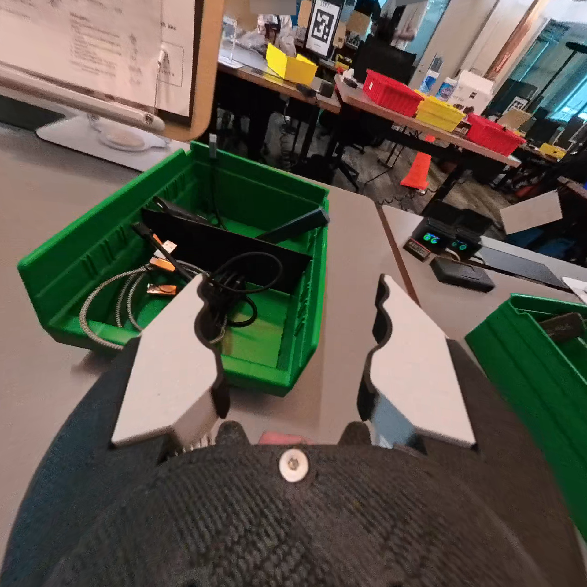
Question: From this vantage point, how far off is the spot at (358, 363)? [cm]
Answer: 31.3 cm.

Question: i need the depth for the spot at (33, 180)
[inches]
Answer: 14.0 in.

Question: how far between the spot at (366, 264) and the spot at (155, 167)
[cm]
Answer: 35.4 cm.

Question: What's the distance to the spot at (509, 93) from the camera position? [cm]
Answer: 442.3 cm.

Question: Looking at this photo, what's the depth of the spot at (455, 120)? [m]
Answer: 1.498 m.

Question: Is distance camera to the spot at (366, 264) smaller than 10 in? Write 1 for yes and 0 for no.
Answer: 0

